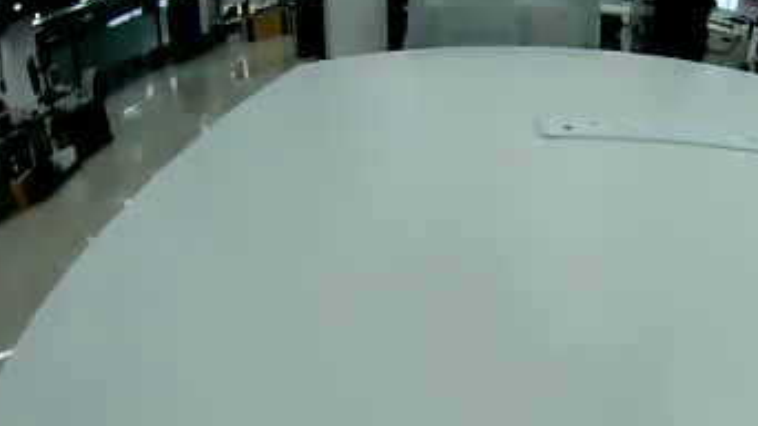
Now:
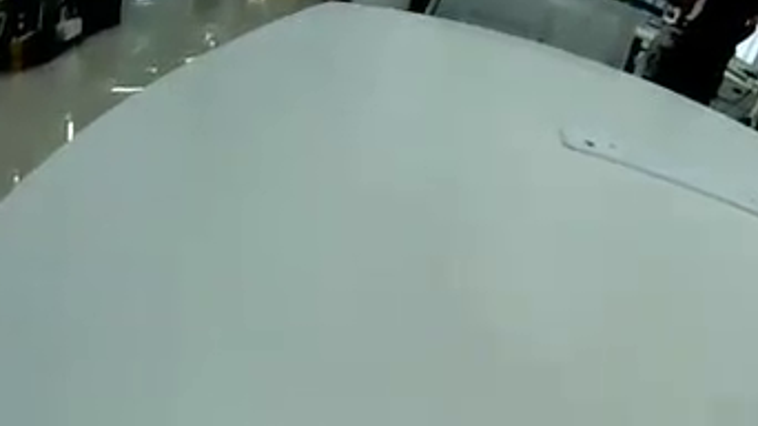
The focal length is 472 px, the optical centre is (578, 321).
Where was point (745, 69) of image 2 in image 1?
[730, 17]
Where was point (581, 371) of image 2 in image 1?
[597, 355]
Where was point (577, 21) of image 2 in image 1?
[550, 15]
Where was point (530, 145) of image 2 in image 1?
[517, 145]
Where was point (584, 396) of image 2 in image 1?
[602, 380]
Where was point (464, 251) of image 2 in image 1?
[461, 266]
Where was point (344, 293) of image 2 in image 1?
[349, 336]
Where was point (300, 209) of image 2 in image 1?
[298, 268]
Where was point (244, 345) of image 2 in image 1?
[263, 407]
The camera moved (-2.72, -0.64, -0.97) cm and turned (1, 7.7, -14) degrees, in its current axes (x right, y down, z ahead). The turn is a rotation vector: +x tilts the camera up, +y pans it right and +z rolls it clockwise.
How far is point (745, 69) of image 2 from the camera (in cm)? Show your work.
In image 1: (730, 17)
Lens distortion: too large to triangulate
Depth ≈ 365.4 cm
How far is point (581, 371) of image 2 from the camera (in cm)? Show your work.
In image 1: (597, 355)
Lens distortion: small
Without the rotation = (597, 355) rotated by (-1, -7.7, 14) degrees = (524, 359)
Shift in x = 524 - 581 = -57 px
Pixels from centre = 524 - 578 = -54 px
Depth = (focal length * move right - pixels from centre * move ahead) / shift = (472 * (-2.72) - (-54) * (-0.97)) / (-57) = (-1283.84 - 52.38) / (-57) = -1336.22 / (-57) = 23.4 cm
